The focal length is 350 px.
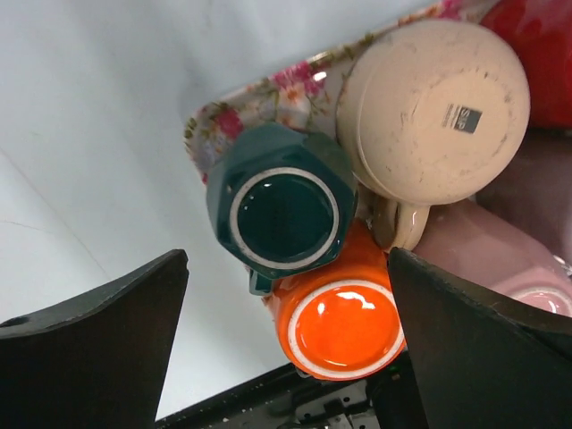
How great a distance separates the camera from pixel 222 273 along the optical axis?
0.930 ft

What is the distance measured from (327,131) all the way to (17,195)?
0.23m

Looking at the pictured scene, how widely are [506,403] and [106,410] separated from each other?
0.299 feet

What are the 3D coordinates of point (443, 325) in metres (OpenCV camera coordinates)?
(0.043, 0.030, 0.097)

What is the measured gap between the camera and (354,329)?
0.665ft

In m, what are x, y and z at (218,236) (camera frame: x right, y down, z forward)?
(-0.032, 0.009, 0.156)

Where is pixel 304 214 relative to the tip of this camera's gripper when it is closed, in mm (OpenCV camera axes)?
(7, -18, 1)

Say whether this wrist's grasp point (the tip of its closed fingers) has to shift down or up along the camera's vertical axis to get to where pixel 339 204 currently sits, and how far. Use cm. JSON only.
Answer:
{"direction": "up", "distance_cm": 2.2}

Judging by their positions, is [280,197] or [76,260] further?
[76,260]

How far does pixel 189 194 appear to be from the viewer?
0.26m

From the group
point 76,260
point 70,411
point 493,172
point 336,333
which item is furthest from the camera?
point 76,260

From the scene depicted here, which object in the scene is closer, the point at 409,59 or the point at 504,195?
the point at 409,59

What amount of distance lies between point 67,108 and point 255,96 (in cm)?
12.9

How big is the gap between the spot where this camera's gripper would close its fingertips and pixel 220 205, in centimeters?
3.6

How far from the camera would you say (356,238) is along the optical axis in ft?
0.76

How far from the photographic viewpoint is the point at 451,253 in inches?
7.71

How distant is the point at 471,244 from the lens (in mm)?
192

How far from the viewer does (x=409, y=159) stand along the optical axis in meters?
0.17

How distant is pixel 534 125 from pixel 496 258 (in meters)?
0.10

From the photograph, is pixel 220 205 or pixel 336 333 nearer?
pixel 220 205

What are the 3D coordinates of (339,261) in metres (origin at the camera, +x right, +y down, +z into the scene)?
(0.028, 0.025, 0.199)

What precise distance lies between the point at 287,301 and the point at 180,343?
154 mm

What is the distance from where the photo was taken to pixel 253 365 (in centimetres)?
31.7

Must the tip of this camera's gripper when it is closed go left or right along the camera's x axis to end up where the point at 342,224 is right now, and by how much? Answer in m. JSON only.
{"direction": "right", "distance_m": 0.024}

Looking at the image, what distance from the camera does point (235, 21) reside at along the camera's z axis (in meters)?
0.22

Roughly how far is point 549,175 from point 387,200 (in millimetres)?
97

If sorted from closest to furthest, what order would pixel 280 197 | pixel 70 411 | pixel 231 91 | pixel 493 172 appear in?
pixel 70 411, pixel 280 197, pixel 493 172, pixel 231 91
